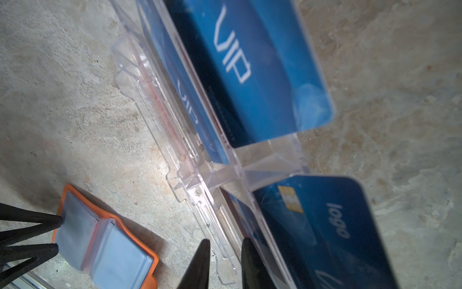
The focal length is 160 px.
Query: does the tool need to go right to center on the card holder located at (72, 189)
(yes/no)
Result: no
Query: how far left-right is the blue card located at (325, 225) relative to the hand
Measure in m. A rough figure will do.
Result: 0.04 m right or so.
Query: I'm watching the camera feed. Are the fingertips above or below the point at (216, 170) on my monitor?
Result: In the camera image, the fingertips are below the point at (216, 170).
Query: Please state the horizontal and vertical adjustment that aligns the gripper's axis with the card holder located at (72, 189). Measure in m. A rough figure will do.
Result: You'd move 0.19 m left and 0.04 m down.
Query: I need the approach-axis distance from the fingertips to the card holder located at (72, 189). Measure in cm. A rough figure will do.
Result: Approximately 10 cm.
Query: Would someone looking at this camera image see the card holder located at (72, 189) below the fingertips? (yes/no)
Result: No.
